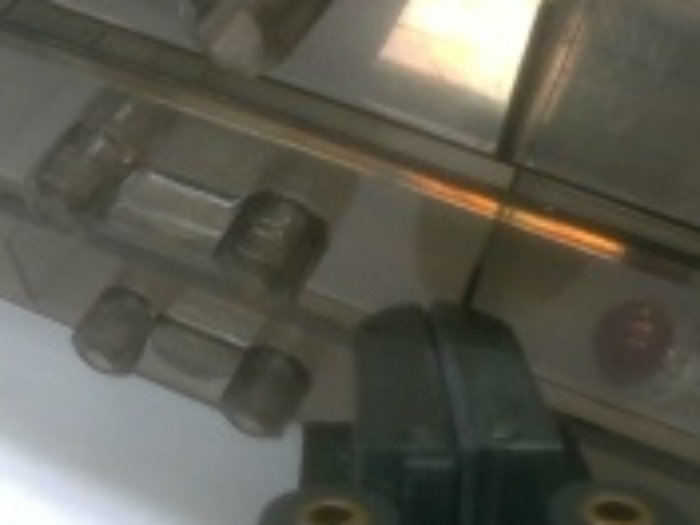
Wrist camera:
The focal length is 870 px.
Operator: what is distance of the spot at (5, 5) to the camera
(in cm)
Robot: about 9.4 cm
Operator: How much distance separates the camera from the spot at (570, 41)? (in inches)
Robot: about 2.9 in
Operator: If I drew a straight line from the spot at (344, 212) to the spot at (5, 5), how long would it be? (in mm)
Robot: about 43 mm
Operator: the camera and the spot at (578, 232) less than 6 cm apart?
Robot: no
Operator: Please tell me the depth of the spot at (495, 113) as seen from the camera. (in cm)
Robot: about 8.2 cm
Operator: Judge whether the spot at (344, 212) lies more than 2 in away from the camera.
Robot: yes
